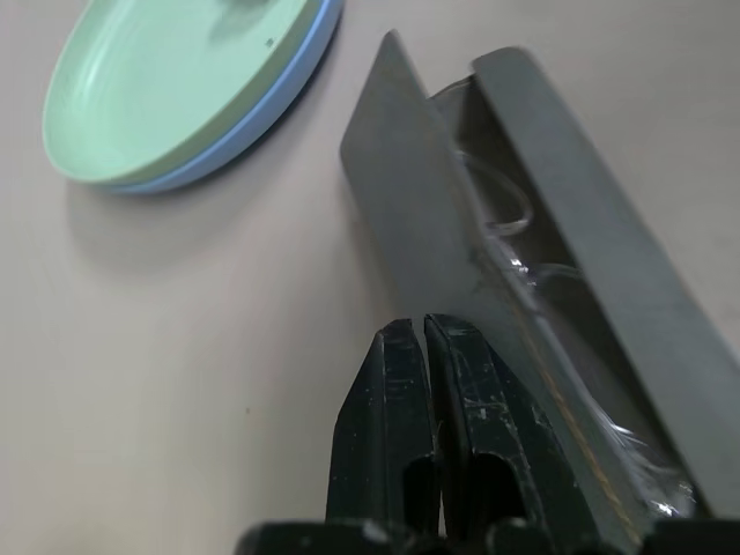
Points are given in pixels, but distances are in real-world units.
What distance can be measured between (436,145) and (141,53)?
9.03 inches

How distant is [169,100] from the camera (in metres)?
0.234

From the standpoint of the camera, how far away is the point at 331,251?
16.5 cm

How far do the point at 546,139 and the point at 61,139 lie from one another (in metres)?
0.243

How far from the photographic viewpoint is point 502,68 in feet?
0.370

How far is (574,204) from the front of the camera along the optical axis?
0.325 feet

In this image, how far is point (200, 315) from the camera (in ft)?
0.601

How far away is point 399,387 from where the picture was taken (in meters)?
0.071

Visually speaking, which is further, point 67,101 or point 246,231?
point 67,101

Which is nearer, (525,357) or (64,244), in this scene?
(525,357)

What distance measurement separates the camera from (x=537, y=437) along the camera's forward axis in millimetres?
64

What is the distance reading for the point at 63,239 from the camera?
0.243m

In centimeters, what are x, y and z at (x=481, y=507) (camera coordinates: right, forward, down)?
(1.6, 6.4, 3.2)

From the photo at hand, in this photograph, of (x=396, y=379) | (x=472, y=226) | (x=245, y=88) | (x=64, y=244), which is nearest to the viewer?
(x=396, y=379)

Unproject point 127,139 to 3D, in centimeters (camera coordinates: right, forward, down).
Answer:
(-12.6, 23.6, -7.3)

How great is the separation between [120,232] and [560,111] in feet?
0.667

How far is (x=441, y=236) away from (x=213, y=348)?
0.110 meters

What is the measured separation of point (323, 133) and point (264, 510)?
0.142 metres

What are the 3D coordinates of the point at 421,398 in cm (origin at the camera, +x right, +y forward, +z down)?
(0.8, 7.0, 1.8)

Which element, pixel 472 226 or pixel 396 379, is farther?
pixel 472 226

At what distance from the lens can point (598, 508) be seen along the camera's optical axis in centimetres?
7.8

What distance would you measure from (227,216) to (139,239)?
0.171ft

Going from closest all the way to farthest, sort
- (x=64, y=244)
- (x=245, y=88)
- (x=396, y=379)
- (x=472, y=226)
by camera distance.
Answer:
(x=396, y=379)
(x=472, y=226)
(x=245, y=88)
(x=64, y=244)
